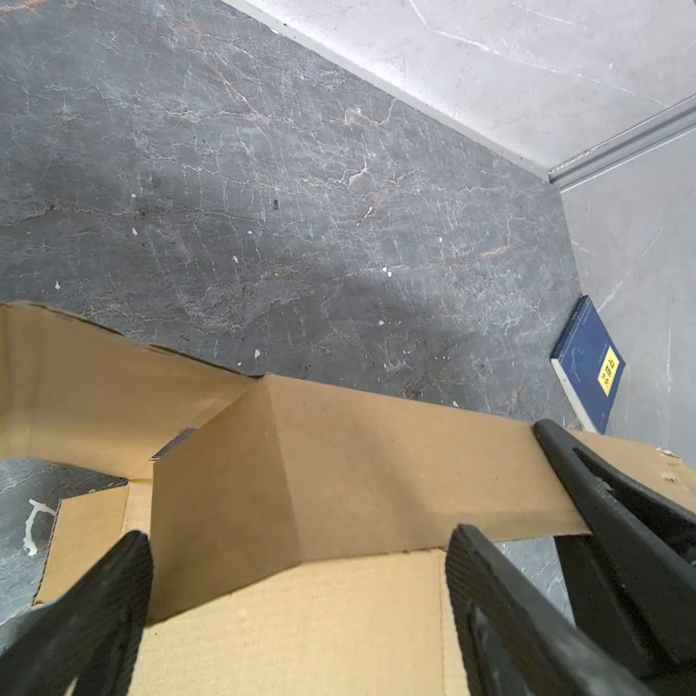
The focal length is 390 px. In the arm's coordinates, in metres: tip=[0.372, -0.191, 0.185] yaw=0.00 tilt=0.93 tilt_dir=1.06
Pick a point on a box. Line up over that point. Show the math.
Box: pixel (299, 509)
Going straight down, the gripper lands at: (297, 558)
Error right in the picture ≈ -0.007 m
Error up in the picture ≈ 0.012 m
Picture right, in the arm's axes = (cos(yaw), sin(yaw)) = (cos(0.00), sin(0.00)) = (1.000, 0.000)
Picture up, in the arm's axes = (-sin(yaw), cos(yaw)) = (0.000, 1.000)
Move = error right * picture right + error up * picture up = -0.007 * (1.000, 0.000) + 0.012 * (0.000, 1.000) = (-0.007, 0.012) m
New position = tip + move = (0.372, -0.191) + (-0.007, 0.012) = (0.365, -0.179) m
Length of the move = sqrt((-0.007)^2 + 0.012^2) = 0.014 m
Already lined up (within 0.02 m)? 0.014 < 0.02, so yes
